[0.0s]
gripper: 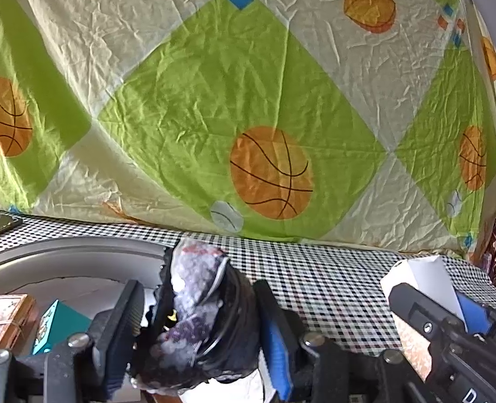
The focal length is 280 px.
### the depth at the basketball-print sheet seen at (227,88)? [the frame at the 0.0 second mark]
about 0.419 m

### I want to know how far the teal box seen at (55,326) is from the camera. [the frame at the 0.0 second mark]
about 0.124 m

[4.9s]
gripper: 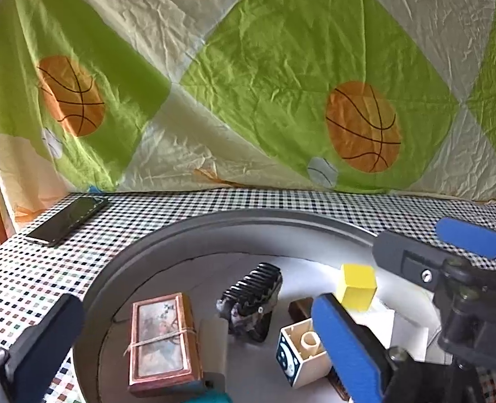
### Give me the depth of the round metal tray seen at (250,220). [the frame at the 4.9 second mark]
about 0.289 m

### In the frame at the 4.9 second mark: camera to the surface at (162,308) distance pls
about 0.168 m

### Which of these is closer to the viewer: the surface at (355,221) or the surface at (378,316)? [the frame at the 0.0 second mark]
the surface at (378,316)

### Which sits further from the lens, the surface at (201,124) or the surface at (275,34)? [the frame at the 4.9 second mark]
the surface at (201,124)

